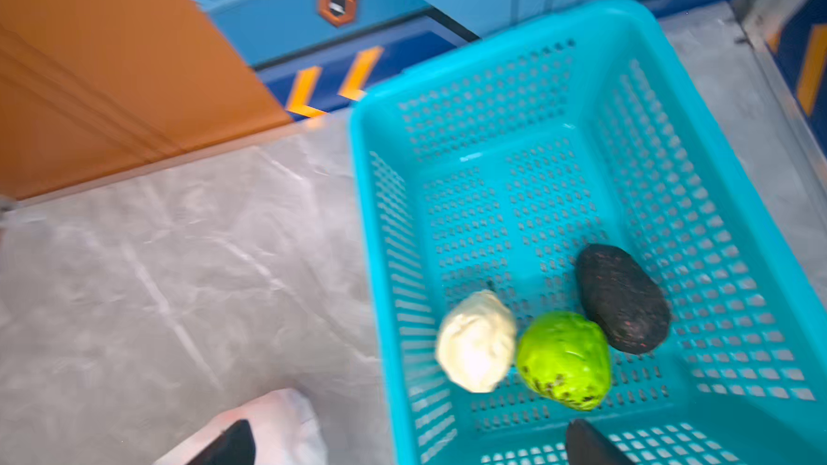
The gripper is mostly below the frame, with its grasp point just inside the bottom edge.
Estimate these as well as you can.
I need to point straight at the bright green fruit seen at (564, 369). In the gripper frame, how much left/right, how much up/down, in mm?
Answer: right by 112 mm; down by 83 mm
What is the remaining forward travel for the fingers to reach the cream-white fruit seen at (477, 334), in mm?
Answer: ~143 mm
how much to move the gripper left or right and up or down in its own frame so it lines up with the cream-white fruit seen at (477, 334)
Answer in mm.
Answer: right by 52 mm; down by 78 mm
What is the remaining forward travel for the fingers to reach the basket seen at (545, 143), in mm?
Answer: ~310 mm
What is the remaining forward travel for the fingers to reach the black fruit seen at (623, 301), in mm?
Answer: ~148 mm
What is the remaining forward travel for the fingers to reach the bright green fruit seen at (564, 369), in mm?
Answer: ~113 mm
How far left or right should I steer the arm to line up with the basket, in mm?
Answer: right by 149 mm
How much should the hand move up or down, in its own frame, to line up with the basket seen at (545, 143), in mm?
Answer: up by 40 mm
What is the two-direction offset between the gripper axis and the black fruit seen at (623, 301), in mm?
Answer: right by 166 mm; down by 50 mm
